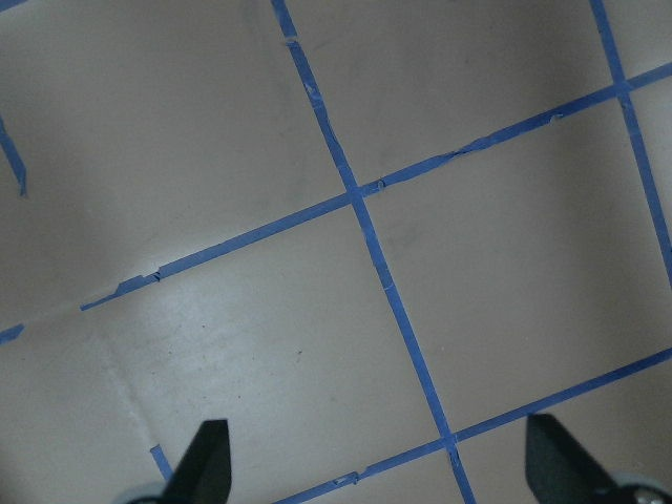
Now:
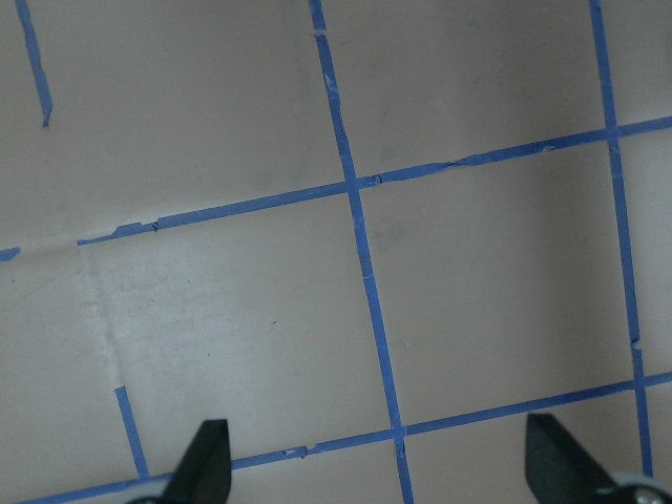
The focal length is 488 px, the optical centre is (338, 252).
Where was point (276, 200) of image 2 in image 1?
[278, 225]
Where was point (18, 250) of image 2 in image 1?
[21, 327]
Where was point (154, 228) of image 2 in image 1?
[157, 278]
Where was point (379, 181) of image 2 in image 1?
[382, 185]
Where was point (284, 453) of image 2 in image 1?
[335, 482]
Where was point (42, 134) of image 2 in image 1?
[21, 204]
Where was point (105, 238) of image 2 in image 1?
[109, 298]
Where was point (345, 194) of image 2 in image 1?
[350, 206]
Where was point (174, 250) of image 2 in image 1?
[182, 297]
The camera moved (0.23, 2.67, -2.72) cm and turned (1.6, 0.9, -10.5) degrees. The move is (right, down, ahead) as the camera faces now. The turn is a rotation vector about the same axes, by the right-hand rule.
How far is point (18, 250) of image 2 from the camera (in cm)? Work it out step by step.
Same point in image 1: (21, 327)
Lens distortion: small
With the camera's turn undone = (21, 327) rotated by (-1.6, -0.9, 10.5) degrees = (-1, 281)
Parallax in y = 281 − 250 = 31 px
Pixels from centre = 281 − 252 = 29 px
Depth = (focal length × move down − pixels from centre × move ahead) ÷ parallax = (488 × 2.67 − 29 × (-2.72)) ÷ 31 = (1302.96 − (-78.88)) ÷ 31 = 1381.84 ÷ 31 = 44.6 cm
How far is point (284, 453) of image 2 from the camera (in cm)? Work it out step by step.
Same point in image 1: (335, 482)
Lens distortion: small
With the camera's turn undone = (335, 482) rotated by (-1.6, -0.9, 10.5) degrees = (284, 494)
Parallax in y = 494 − 453 = 41 px
Pixels from centre = 494 − 252 = 242 px
Depth = (focal length × move down − pixels from centre × move ahead) ÷ parallax = (488 × 2.67 − 242 × (-2.72)) ÷ 41 = (1302.96 − (-658.24)) ÷ 41 = 1961.2 ÷ 41 = 47.8 cm
